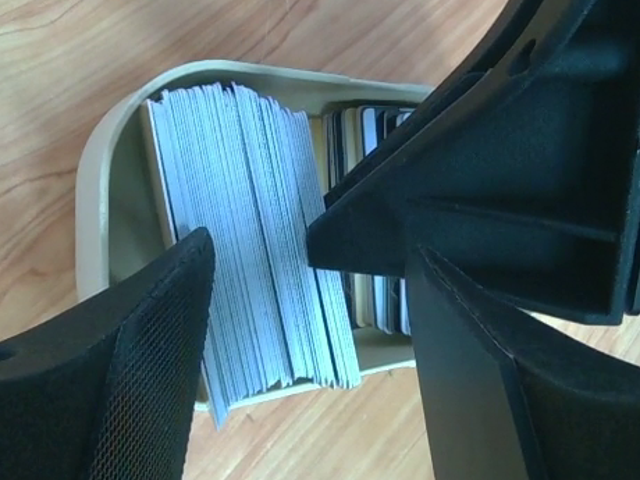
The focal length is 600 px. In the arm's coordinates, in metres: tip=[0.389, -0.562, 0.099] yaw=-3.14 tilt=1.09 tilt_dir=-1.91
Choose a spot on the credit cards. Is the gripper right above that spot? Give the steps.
Credit cards: pixel (251, 210)
Going straight down, the gripper lands at: (267, 247)
Gap right in the image ≈ -0.005 m
Gap up in the image ≈ 0.010 m
Image right, in the arm's axes = (cos(yaw), sin(yaw)) = (cos(-3.14), sin(-3.14)) = (-1.000, -0.002)
Image up, in the arm's axes = (-sin(yaw), cos(yaw)) = (0.002, -1.000)
Move = gap right × image right + gap up × image up = -0.005 × (-1.000, -0.002) + 0.010 × (0.002, -1.000) = (0.005, -0.010) m
New position = tip + move = (0.389, -0.562) + (0.005, -0.010) = (0.394, -0.572) m
Length of the move = √(0.005² + (-0.010)²) = 0.011 m
Lined up (within 0.02 m)? 0.011 < 0.02, so yes
